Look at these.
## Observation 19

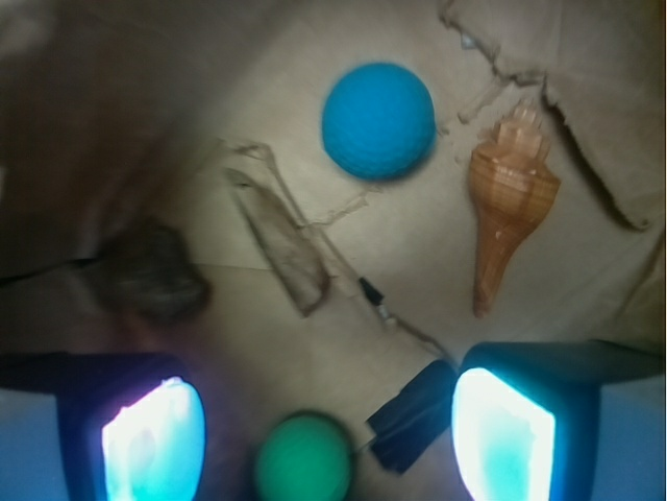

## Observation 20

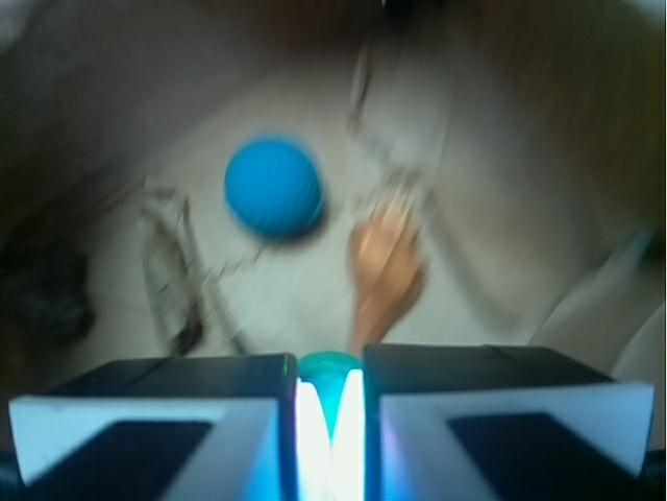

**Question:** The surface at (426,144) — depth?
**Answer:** 15.4 centimetres

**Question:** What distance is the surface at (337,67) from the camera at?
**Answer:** 16.5 centimetres

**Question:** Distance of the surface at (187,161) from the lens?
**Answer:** 16.6 centimetres

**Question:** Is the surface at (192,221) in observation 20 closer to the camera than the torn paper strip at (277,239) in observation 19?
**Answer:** nope

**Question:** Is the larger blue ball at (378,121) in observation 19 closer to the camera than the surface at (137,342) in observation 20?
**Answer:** yep

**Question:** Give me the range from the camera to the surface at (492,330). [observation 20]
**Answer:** 13.6 centimetres

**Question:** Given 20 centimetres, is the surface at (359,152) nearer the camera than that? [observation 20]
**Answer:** yep

